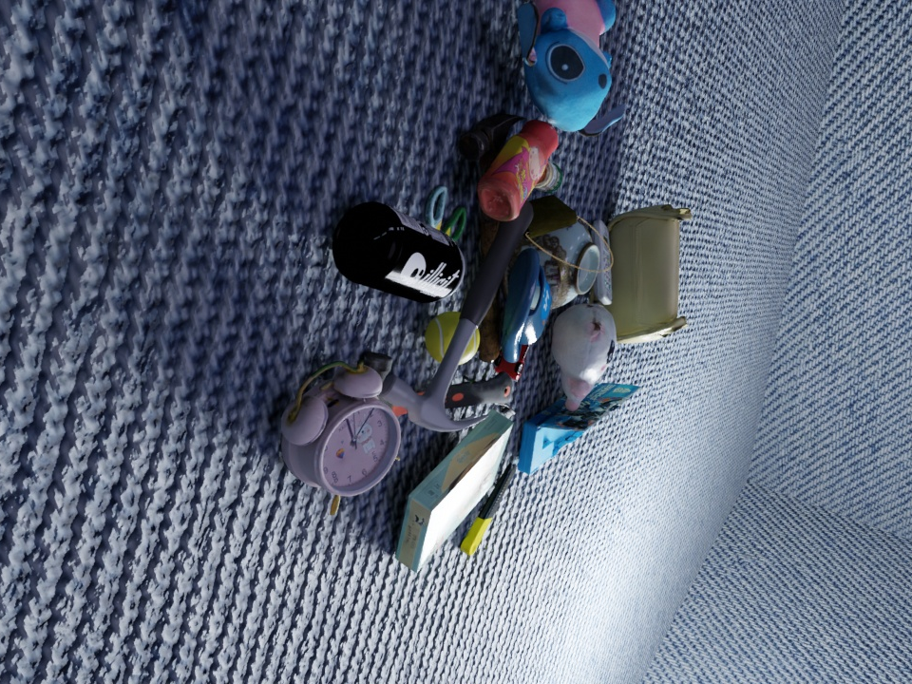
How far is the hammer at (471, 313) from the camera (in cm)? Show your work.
Edge pixels: (531, 205), (383, 401)
Physical size across the line of sight: about 28.4 cm
Size in pixels = sqrt((531 - 383)^2 + (401 - 205)^2) = 246 px
Focal length: about 870 px
Distance from the camera = focal length * physical size / size in pixels = 870 * 28.4 / 246 = 100.4 cm
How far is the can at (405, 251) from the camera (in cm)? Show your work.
Edge pixels: (337, 224), (460, 284)
Physical size across the line of sight: about 13.9 cm
Size in pixels = sqrt((460 - 337)^2 + (284 - 224)^2) = 137 px
Distance from the camera = focal length * physical size / size in pixels = 870 * 13.9 / 137 = 88.3 cm
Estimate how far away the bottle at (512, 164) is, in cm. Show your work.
Edge pixels: (549, 123), (487, 215)
Physical size across the line of sight: about 12.9 cm
Size in pixels = sqrt((549 - 487)^2 + (215 - 123)^2) = 111 px
Distance from the camera = focal length * physical size / size in pixels = 870 * 12.9 / 111 = 101.1 cm
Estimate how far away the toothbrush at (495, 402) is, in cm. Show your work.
Edge pixels: (467, 383), (514, 383)
Physical size across the line of sight: about 6.7 cm
Size in pixels = 514 - 467 = 47 px
Distance from the camera = focal length * physical size / size in pixels = 870 * 6.7 / 47 = 124.0 cm
